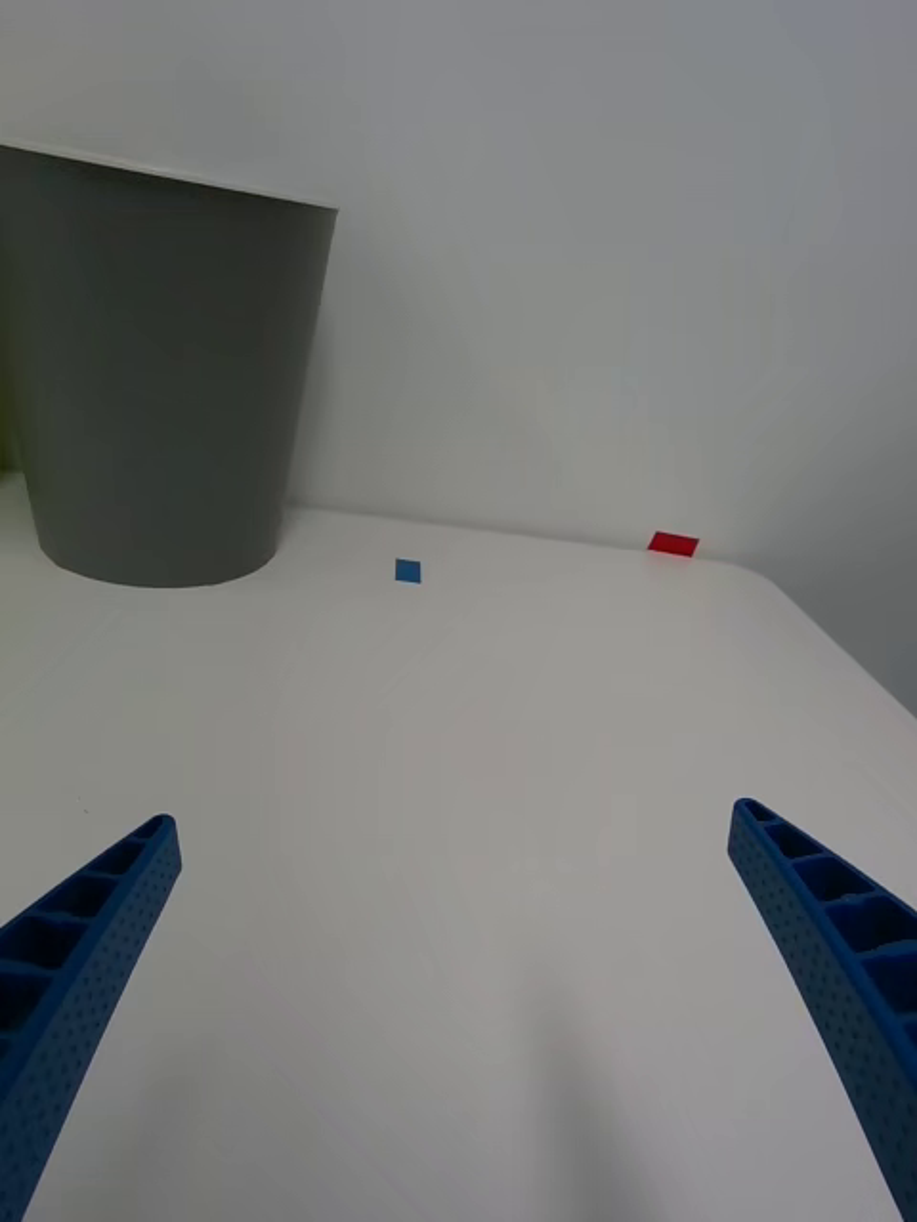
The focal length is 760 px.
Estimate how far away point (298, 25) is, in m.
0.491
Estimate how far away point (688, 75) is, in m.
0.495
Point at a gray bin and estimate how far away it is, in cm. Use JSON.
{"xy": [163, 382], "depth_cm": 41.4}
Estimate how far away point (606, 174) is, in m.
0.525
